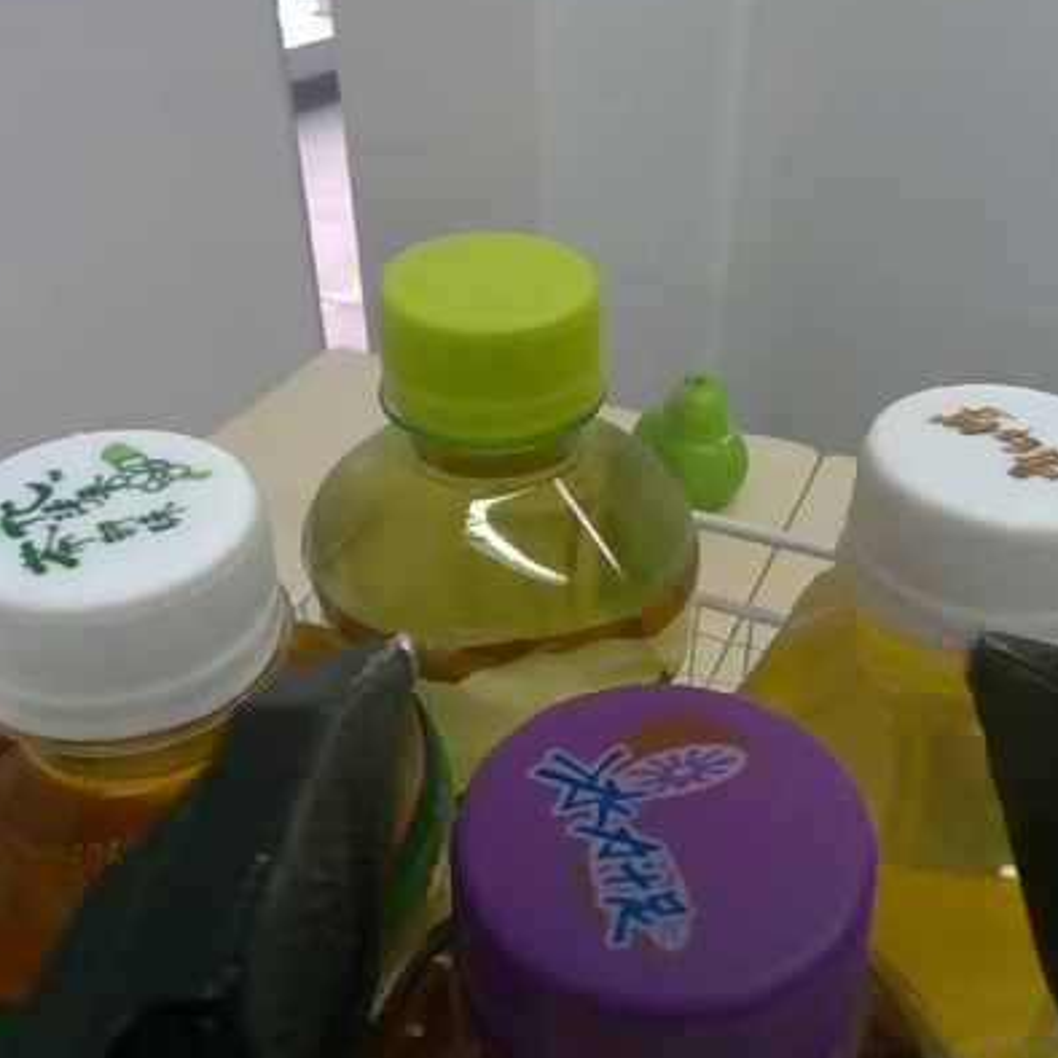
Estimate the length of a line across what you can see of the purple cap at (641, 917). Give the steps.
Real size ≈ 2.9 cm
Endpoints: (457, 917), (868, 917)
Apparent size = 868 − 457 = 411 px
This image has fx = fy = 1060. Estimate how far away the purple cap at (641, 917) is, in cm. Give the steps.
Depth = focal length × real size / apparent size = 1060 × 2.9 / 411 = 7.5 cm
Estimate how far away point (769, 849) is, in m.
0.077
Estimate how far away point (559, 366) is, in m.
0.131
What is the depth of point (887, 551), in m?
0.124
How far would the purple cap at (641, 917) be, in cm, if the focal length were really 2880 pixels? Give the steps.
Depth = focal length × real size / apparent size = 2880 × 2.9 / 411 = 20.3 cm
